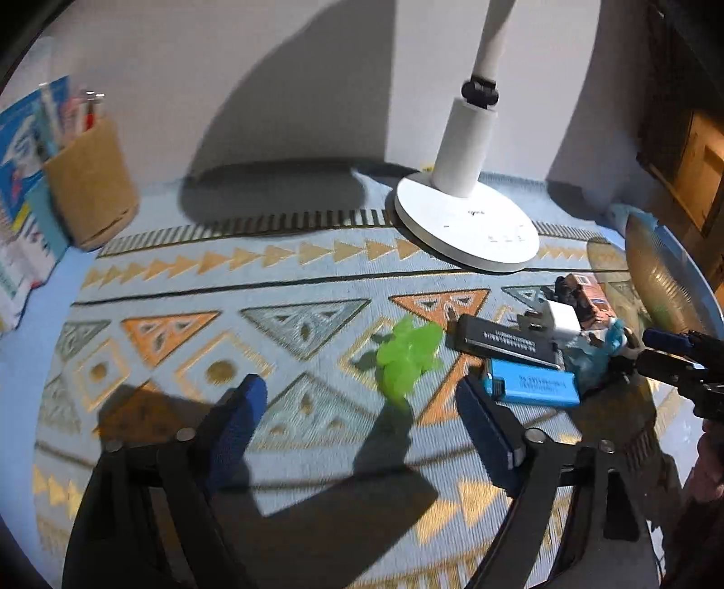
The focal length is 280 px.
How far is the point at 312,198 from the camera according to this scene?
25.7 centimetres

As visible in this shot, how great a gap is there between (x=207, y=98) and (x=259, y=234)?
0.570ft

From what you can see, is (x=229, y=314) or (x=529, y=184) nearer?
(x=229, y=314)

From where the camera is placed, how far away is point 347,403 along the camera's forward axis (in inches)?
5.53

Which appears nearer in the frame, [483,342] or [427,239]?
[483,342]

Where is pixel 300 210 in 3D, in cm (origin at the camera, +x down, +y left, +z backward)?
(-8.5, 5.4, -24.4)

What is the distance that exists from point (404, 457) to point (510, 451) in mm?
72

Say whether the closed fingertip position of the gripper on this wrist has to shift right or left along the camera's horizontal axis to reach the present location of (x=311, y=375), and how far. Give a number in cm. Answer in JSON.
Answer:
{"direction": "left", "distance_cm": 2.6}

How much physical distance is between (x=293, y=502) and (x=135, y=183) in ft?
1.223

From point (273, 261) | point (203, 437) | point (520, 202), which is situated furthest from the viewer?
point (520, 202)

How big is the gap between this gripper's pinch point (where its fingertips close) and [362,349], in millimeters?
33

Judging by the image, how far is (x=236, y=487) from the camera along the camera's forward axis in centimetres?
10.4

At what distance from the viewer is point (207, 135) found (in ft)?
0.763

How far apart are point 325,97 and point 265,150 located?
3.53 inches

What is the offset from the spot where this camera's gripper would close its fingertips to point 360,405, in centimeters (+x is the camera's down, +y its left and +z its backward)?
(2.0, -0.1, -0.9)

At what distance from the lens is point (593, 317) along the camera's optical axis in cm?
17.8

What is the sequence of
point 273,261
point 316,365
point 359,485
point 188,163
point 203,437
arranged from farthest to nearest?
point 188,163 > point 273,261 > point 316,365 > point 359,485 > point 203,437

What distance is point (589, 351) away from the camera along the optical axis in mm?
153

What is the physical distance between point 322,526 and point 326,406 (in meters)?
0.064

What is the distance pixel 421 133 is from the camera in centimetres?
27.7

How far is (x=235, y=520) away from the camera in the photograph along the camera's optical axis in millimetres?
92

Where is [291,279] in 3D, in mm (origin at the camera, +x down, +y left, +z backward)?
(-16, 47, -190)

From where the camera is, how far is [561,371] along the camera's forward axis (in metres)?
0.147

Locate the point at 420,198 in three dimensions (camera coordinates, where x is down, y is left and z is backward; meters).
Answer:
(-0.099, -0.059, -0.248)

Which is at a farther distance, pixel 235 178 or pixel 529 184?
pixel 529 184

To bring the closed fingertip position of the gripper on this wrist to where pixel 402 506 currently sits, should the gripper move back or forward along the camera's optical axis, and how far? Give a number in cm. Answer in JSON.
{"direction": "back", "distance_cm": 2.4}

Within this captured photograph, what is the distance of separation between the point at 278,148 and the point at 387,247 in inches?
6.96
